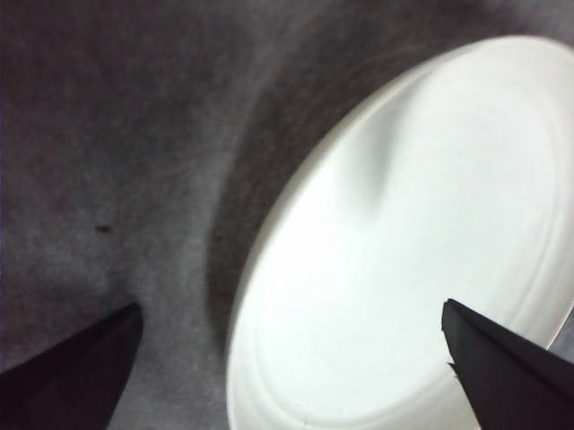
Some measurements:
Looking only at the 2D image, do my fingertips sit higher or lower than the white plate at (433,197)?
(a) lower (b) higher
(a) lower
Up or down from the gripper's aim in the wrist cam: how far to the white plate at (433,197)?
up 2 cm
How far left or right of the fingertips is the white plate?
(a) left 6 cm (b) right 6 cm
(b) right 6 cm
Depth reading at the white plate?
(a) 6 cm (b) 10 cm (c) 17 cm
(c) 17 cm
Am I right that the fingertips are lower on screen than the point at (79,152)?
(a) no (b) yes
(b) yes
